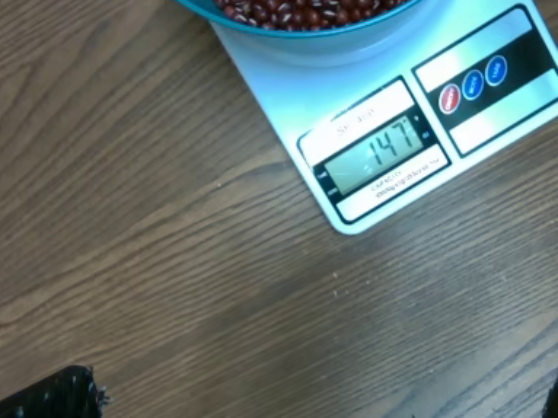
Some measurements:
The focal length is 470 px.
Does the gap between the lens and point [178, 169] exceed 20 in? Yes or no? no
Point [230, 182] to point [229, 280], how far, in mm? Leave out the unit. 59
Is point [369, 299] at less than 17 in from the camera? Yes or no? yes
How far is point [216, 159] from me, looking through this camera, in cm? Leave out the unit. 29.0
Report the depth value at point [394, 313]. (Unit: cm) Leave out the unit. 27.2
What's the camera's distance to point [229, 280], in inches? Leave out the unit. 11.4
